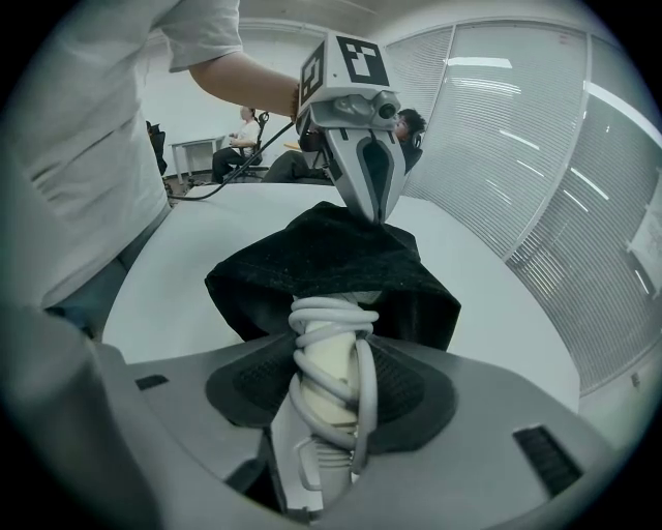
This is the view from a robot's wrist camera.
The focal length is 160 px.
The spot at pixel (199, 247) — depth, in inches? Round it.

9 in or so.

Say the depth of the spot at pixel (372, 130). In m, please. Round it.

0.13 m from the camera.

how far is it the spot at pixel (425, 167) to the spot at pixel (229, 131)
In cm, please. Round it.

They're about 327 cm apart.

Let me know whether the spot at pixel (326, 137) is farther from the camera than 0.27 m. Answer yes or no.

No

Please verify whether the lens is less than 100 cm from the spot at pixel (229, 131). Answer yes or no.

No

